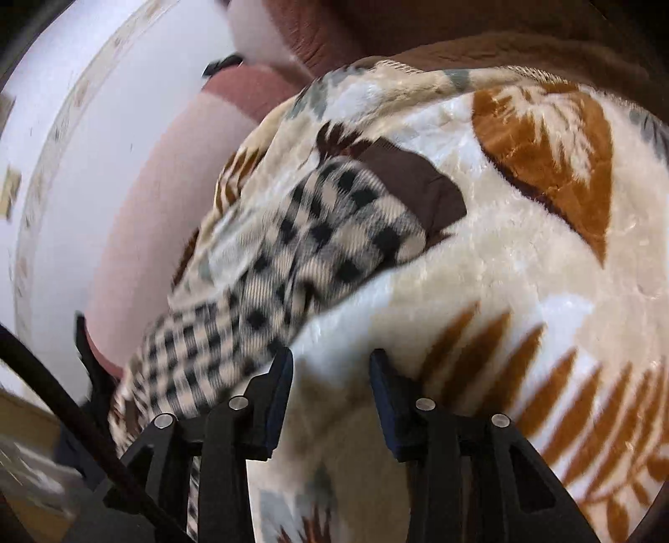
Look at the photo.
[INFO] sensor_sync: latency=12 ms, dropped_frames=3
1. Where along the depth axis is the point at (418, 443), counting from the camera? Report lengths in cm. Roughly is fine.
6 centimeters from the camera.
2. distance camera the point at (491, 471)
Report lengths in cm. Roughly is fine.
Its depth is about 4 centimeters.
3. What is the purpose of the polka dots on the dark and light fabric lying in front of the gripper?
The fabric has a checked pattern rather than polka dots.
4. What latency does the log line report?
12 ms
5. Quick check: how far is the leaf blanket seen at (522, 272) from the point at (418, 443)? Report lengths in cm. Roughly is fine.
It's about 7 centimeters.
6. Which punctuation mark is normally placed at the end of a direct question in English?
A question mark
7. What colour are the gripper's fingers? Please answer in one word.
Black
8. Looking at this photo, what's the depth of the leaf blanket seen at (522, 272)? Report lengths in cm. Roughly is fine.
It's about 7 centimeters away.
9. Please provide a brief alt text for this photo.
Gripper facing checked cloth on a patterned blanket
